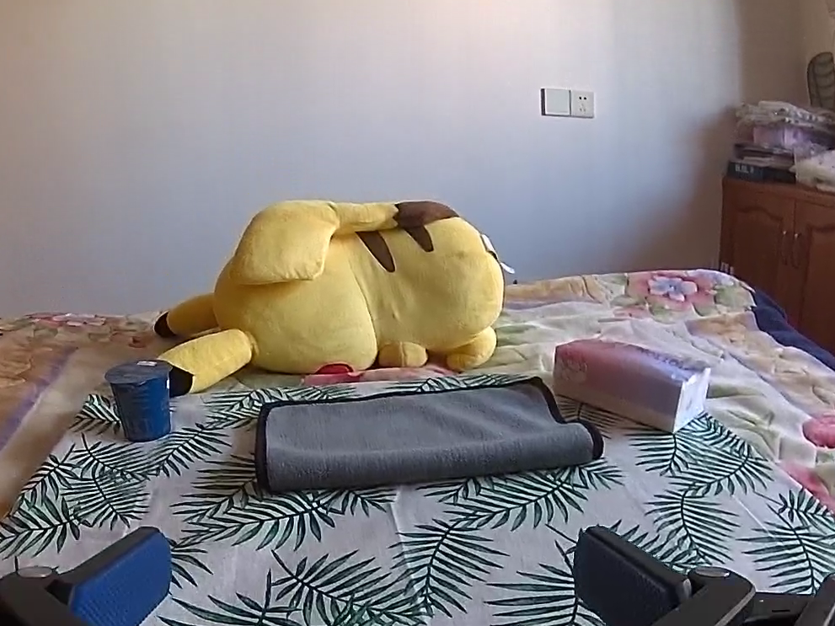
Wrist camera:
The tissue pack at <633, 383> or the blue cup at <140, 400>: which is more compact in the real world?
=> the blue cup
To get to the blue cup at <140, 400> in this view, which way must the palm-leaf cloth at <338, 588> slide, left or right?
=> left
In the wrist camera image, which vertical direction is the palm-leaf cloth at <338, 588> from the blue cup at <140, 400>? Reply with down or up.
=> down
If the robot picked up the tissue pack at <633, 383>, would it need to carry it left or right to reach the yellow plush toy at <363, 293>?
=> left
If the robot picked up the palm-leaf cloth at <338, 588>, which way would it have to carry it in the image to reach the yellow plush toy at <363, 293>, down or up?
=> up
